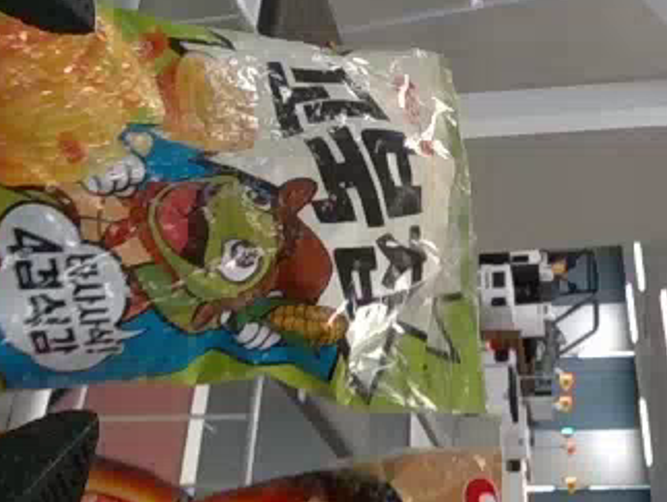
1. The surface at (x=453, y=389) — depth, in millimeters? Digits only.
316
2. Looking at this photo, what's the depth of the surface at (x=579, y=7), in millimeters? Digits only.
1790
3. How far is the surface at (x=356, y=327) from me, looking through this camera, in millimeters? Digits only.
288
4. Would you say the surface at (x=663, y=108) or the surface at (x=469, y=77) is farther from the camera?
surface at (x=469, y=77)
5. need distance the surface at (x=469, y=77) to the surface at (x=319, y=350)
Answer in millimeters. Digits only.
1674
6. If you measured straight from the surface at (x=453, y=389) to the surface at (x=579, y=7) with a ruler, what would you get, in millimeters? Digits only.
1677
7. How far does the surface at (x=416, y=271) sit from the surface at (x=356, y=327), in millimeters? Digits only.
32
